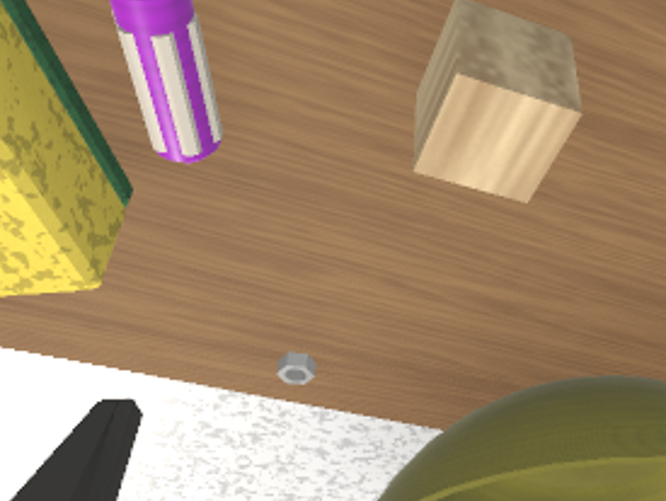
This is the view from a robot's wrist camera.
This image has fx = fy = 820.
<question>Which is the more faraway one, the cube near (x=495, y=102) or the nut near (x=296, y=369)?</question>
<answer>The nut</answer>
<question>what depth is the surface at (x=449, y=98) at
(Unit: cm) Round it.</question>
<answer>14 centimeters</answer>
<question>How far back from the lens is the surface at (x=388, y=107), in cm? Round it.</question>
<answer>18 centimeters</answer>
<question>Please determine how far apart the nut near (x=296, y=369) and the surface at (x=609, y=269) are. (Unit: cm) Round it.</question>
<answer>10 centimeters</answer>
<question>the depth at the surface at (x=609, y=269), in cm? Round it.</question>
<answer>21 centimeters</answer>
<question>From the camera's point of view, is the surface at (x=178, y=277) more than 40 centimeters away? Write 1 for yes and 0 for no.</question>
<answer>0</answer>
